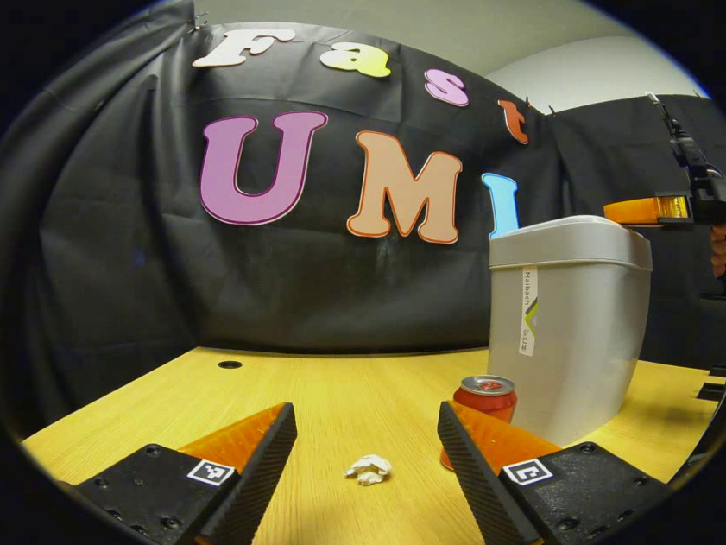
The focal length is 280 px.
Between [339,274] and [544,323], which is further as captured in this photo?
[339,274]

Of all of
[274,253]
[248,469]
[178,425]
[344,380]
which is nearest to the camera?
[248,469]

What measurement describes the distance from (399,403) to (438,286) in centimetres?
38.6

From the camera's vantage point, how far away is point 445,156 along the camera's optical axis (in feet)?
2.338

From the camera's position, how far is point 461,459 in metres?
0.087

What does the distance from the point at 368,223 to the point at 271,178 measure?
0.833 feet

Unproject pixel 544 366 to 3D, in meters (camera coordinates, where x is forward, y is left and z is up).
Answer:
(0.223, -0.188, -0.107)

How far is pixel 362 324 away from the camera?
62.6 centimetres

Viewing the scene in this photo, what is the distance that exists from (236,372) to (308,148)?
1.920 feet

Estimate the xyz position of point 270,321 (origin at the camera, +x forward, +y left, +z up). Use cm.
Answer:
(58.4, 20.8, -12.3)

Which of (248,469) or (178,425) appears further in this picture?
(178,425)

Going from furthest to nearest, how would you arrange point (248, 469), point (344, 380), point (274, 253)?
1. point (274, 253)
2. point (344, 380)
3. point (248, 469)

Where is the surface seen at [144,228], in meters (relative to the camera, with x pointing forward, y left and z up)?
(0.493, 0.516, 0.130)

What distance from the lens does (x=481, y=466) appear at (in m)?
0.069

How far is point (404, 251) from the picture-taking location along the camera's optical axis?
2.153 ft

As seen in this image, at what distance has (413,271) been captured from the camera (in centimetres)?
66.1

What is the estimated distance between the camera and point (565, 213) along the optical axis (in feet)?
2.878

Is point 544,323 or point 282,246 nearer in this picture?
point 544,323

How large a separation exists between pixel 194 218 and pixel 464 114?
0.909m

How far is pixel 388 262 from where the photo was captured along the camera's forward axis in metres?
0.643

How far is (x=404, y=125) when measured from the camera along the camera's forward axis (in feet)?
2.225

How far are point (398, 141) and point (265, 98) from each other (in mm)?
392

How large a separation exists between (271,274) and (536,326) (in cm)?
50.9
